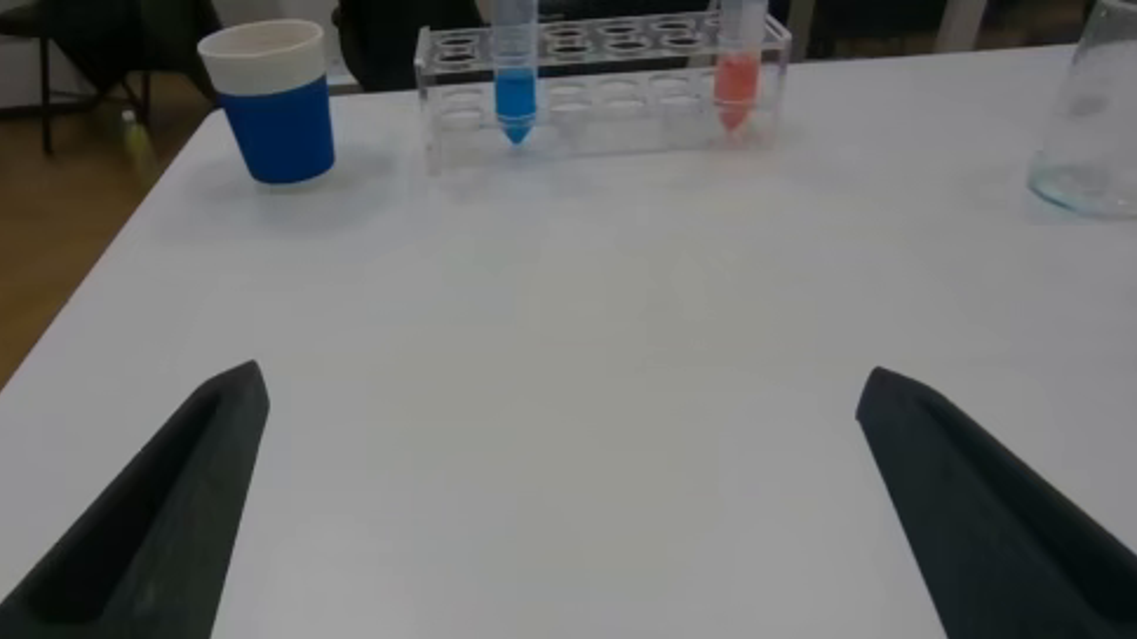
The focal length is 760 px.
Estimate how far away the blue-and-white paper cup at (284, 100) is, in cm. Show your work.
Actual span ≈ 6.4 cm
Opposite edges: (223, 108), (326, 96)
Span in the image = sqrt((326 - 223)^2 + (108 - 96)^2) = 104 px
Depth = focal length * actual span / span in the image = 760 * 6.4 / 104 = 46.8 cm
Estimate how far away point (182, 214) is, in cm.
49.2
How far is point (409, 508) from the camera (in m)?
0.29
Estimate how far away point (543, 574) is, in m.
0.27
